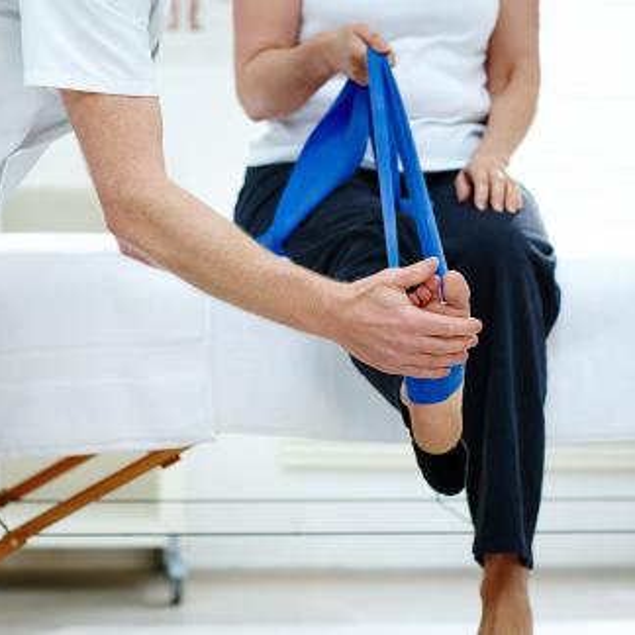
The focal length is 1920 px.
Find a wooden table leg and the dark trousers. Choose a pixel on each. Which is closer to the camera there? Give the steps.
Wooden table leg: pixel (69, 508), depth ≈ 267.7 cm
Dark trousers: pixel (494, 300), depth ≈ 231.4 cm
Compare the depths: 231.4 < 267.7
Closer: dark trousers
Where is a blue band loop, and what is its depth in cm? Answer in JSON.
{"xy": [345, 161], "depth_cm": 241.4}
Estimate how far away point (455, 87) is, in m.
2.594
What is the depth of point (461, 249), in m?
2.349
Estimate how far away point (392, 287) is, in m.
1.847
